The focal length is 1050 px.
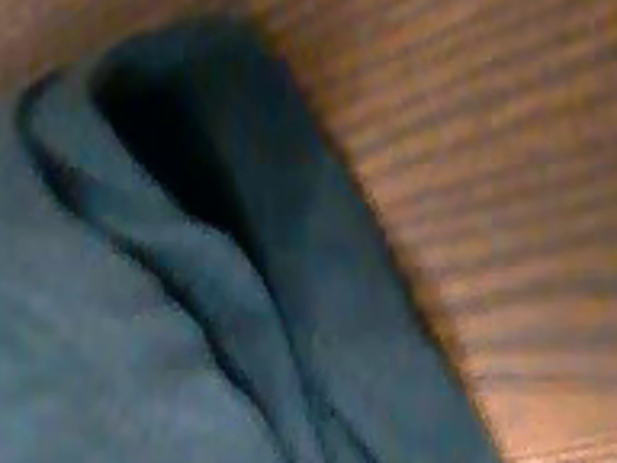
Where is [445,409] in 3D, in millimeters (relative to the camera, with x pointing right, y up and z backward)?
(18, -24, -136)

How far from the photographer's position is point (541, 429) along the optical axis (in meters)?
0.131

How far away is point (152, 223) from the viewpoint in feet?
0.502

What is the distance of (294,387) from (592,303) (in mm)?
45

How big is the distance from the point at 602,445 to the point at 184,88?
0.072 m

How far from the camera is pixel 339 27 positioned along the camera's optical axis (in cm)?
13.2

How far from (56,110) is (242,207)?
0.110 ft

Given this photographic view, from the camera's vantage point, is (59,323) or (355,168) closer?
(355,168)

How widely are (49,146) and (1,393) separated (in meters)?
0.050

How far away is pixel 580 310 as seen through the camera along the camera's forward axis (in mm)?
124

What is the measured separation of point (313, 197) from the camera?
139 millimetres

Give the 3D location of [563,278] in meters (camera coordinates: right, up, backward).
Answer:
(0.030, -0.006, -0.124)

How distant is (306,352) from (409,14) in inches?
1.90

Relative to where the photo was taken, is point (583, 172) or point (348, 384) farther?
point (348, 384)

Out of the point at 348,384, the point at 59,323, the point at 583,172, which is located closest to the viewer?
the point at 583,172

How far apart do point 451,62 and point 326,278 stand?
3.4 cm

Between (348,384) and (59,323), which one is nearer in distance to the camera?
(348,384)

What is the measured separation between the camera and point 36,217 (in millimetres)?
162

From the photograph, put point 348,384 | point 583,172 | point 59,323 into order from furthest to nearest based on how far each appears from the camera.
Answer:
point 59,323 > point 348,384 > point 583,172

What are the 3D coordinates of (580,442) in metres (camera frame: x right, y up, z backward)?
(0.034, -0.026, -0.128)

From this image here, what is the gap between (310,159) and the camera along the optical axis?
0.138 m

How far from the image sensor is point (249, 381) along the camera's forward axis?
0.153 meters

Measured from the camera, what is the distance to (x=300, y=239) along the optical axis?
0.142 m
